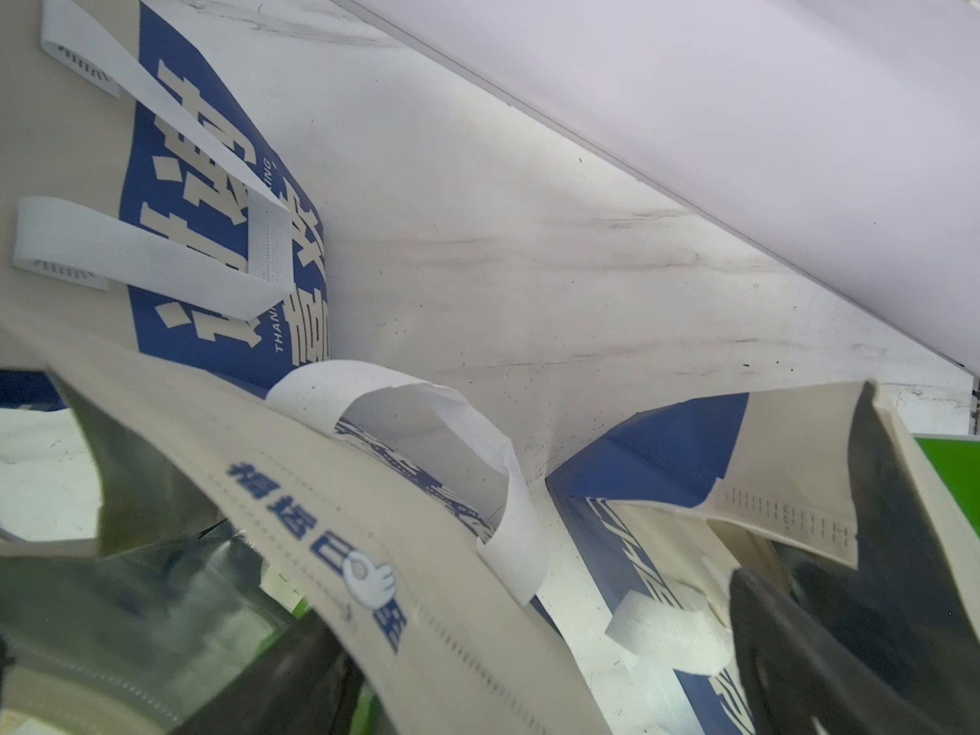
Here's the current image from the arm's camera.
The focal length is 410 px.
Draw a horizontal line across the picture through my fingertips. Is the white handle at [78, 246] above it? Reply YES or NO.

YES.

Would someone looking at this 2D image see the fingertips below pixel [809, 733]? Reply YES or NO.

NO.

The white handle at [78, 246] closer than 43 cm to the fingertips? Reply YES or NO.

YES.

